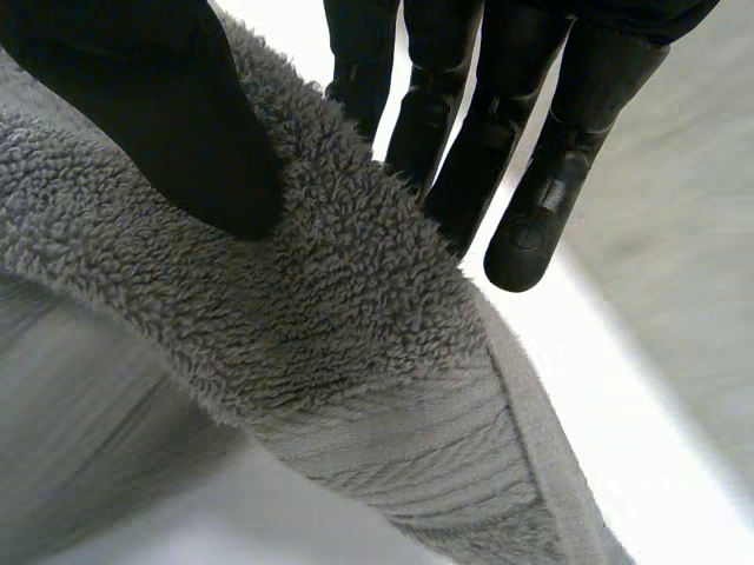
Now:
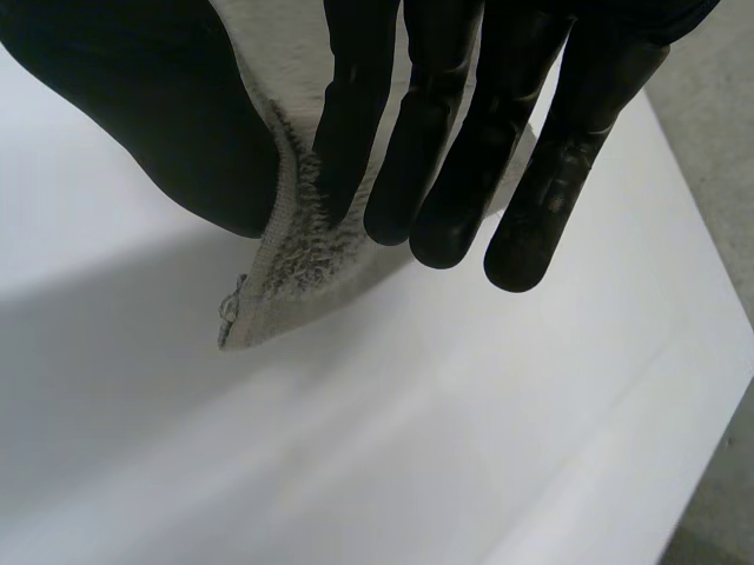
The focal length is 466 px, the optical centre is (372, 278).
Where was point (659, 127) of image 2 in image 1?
[638, 347]
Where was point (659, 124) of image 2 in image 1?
[637, 343]
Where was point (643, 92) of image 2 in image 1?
[611, 309]
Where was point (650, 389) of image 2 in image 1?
out of view
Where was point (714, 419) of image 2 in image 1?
out of view
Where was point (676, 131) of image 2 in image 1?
[659, 350]
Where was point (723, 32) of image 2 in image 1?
[682, 250]
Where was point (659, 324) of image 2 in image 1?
out of view
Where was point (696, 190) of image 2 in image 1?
[701, 418]
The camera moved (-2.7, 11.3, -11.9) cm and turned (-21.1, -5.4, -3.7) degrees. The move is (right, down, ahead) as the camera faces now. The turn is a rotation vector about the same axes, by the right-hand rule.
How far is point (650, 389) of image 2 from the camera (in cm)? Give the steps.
Same point in image 1: out of view, so can't triangulate
Depth by eye ≈ 45.2 cm
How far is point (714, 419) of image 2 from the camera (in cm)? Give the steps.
Same point in image 1: out of view, so can't triangulate
Depth by eye ≈ 50.9 cm
